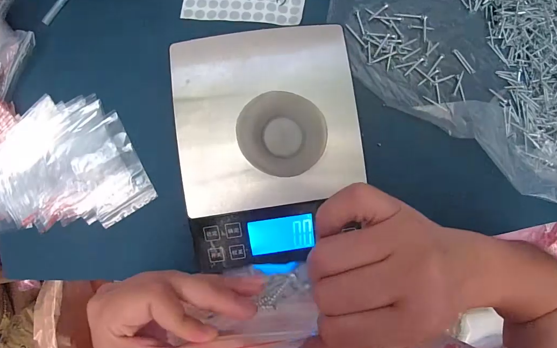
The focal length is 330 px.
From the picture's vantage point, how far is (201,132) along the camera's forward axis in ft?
0.909

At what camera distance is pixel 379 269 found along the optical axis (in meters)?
0.130

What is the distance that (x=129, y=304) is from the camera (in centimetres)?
14.2

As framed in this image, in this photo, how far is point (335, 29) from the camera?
0.933 ft

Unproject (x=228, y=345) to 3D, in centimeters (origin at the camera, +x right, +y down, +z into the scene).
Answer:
(-2.7, 8.7, 15.3)

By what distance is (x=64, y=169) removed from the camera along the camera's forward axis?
0.295 m

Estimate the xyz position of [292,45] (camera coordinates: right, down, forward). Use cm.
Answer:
(1.2, -11.6, 28.2)

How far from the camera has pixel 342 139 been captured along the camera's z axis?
28.3cm

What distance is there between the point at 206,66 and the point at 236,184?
0.108 m

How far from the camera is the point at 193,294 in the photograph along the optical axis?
0.158 metres

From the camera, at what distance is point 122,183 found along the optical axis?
304 mm

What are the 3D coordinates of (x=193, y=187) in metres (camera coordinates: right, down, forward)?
(-0.073, 0.011, 0.277)

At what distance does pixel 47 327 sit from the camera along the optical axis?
1.135 feet
